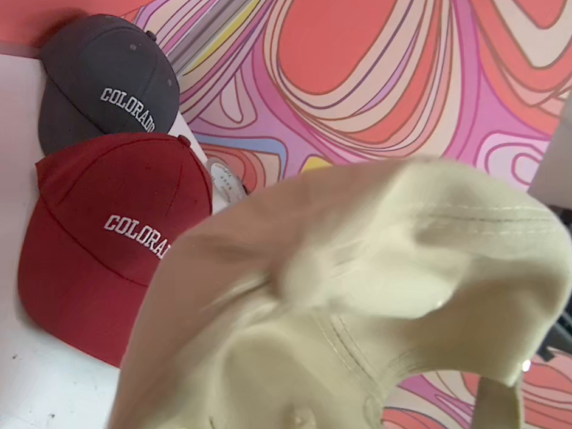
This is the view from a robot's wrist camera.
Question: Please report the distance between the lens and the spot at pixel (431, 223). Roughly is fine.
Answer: Approximately 0.14 m

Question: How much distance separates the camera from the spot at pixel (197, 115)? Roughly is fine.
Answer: Approximately 0.82 m

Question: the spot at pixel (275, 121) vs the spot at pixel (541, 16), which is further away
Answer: The spot at pixel (275, 121)

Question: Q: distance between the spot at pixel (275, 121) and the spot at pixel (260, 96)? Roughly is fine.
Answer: Approximately 0.05 m

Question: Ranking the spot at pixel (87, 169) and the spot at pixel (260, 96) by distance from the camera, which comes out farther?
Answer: The spot at pixel (260, 96)

